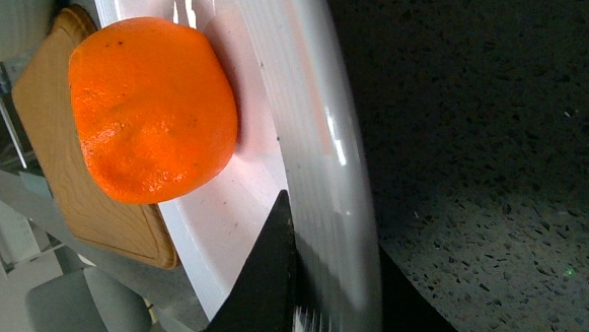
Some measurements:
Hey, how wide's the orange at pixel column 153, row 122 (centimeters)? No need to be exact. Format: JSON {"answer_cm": 6}
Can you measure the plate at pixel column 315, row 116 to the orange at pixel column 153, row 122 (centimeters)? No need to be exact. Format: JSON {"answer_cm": 9}
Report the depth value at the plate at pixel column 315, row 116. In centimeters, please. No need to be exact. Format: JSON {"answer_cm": 6}
